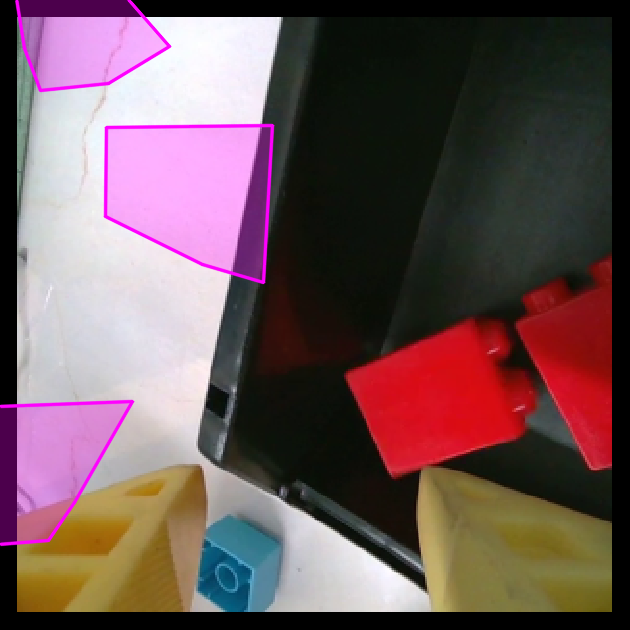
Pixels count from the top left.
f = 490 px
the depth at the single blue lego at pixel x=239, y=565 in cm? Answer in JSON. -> {"value_cm": 21.1}
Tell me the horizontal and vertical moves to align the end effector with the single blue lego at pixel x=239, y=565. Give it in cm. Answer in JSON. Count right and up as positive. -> {"right_cm": -3.0, "up_cm": -12.0}
